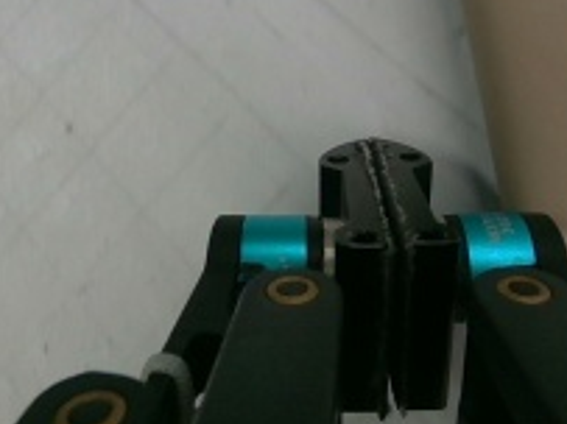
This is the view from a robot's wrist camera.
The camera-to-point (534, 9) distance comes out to 0.10 metres.
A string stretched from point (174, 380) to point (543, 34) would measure 0.08 metres.
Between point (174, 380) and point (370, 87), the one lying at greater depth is point (370, 87).
